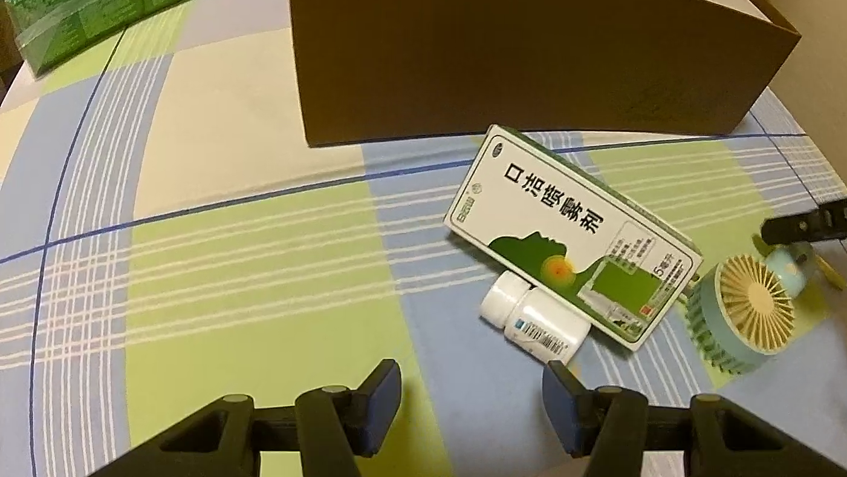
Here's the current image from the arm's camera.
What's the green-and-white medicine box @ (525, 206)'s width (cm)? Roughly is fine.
Something like 6 cm.

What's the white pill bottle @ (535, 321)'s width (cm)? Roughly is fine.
Something like 3 cm.

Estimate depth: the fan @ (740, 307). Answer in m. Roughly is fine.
About 0.21 m.

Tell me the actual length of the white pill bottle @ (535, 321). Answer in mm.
Maybe 47 mm.

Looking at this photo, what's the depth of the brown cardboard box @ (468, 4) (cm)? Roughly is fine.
Roughly 19 cm from the viewpoint.

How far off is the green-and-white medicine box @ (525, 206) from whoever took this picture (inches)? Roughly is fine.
About 8 in from the camera.

